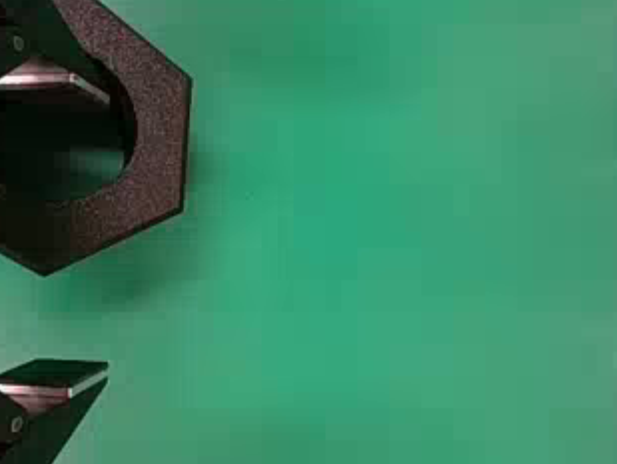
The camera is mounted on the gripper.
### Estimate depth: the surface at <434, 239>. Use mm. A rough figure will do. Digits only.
342

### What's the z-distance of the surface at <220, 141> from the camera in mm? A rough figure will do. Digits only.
299

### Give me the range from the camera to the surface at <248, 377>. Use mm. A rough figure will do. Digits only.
302

